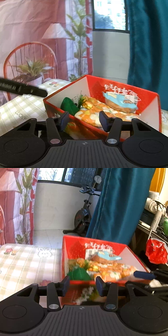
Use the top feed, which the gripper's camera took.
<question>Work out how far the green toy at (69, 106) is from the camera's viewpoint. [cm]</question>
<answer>26.1 centimeters</answer>
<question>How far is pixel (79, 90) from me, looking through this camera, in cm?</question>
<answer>37.5 centimeters</answer>
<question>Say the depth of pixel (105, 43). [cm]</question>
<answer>178.8 centimeters</answer>
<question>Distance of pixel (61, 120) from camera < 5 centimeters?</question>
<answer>nope</answer>
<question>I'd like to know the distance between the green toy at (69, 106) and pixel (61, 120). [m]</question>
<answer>0.166 meters</answer>
